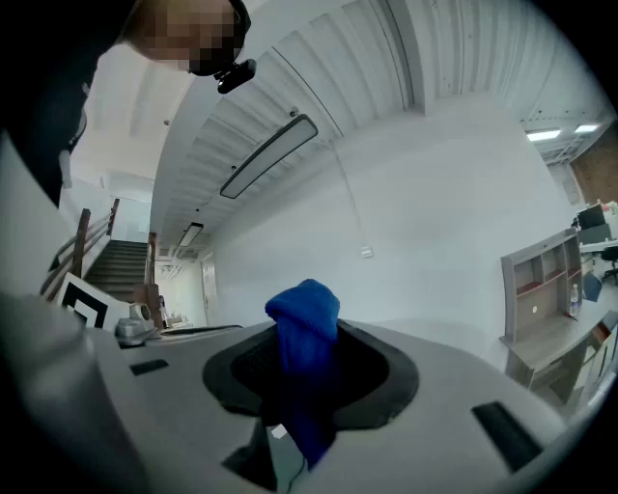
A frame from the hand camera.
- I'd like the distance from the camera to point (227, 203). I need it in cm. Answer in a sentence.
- The camera is separated from point (227, 203) by 226.6 centimetres.
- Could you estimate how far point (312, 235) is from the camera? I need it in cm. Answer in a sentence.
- From the lens, point (312, 235) is about 147.7 centimetres away.
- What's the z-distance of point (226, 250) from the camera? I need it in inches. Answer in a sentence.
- Point (226, 250) appears at a camera distance of 102.4 inches.
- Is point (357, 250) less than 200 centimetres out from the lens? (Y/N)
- Y
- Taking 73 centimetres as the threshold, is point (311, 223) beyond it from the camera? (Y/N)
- Y
